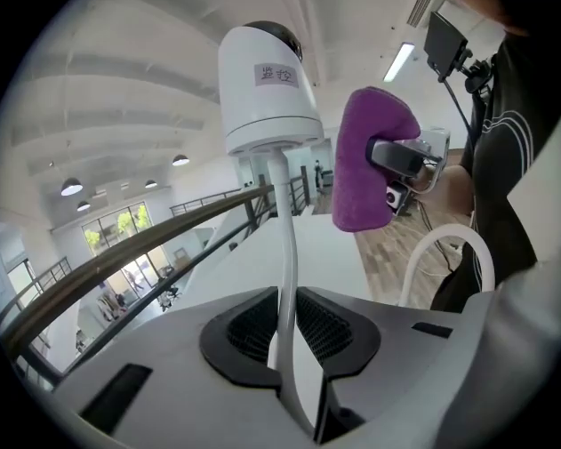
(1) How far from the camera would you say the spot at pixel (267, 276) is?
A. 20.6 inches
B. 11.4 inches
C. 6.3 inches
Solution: A.
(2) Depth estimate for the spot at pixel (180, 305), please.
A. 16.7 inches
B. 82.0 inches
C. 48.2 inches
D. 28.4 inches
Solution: A.
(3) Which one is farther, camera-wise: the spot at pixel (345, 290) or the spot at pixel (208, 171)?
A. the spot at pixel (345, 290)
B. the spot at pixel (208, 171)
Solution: B.
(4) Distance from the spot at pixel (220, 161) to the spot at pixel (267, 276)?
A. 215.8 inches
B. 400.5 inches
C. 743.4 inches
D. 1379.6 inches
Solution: A.
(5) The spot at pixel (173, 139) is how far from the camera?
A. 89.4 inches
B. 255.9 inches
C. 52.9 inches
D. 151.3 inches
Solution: D.
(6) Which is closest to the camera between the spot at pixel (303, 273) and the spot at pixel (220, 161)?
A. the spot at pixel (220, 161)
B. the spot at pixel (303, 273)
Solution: B.
